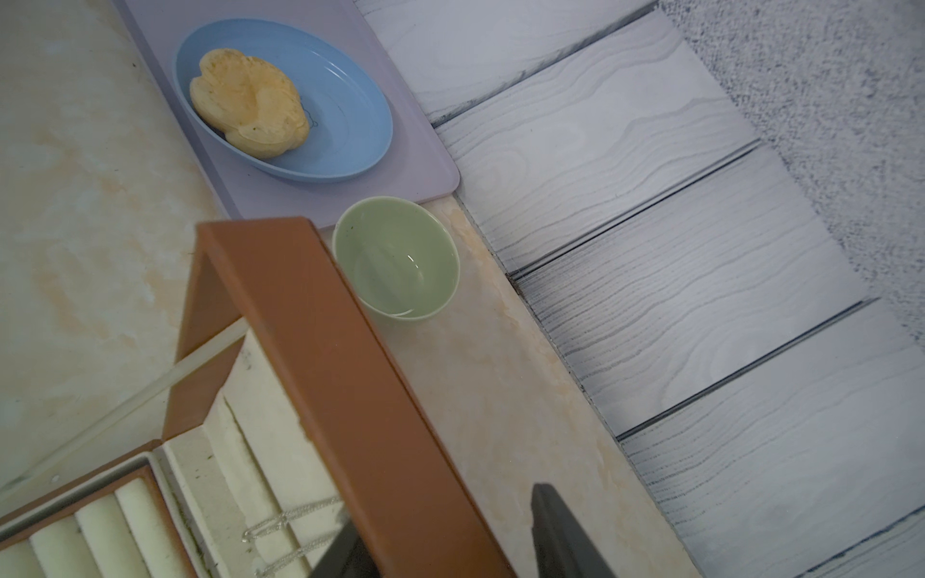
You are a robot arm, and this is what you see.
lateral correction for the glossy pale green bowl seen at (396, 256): left
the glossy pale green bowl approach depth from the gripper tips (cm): 23.9
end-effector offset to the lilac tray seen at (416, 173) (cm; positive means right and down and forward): (-5.4, -4.8, 35.5)
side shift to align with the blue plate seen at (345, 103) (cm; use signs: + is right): -13.6
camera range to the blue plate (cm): 37.9
